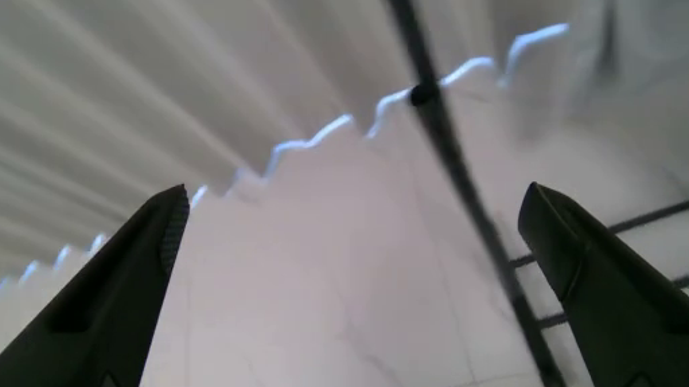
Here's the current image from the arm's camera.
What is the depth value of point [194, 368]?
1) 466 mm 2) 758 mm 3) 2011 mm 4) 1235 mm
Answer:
4
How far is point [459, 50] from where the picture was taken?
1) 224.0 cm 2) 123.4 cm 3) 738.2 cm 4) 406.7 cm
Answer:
2
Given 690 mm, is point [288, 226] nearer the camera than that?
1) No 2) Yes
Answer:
1
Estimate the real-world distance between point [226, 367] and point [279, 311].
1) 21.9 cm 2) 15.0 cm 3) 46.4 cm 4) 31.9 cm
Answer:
1
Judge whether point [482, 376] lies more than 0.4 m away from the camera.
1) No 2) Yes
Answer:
2
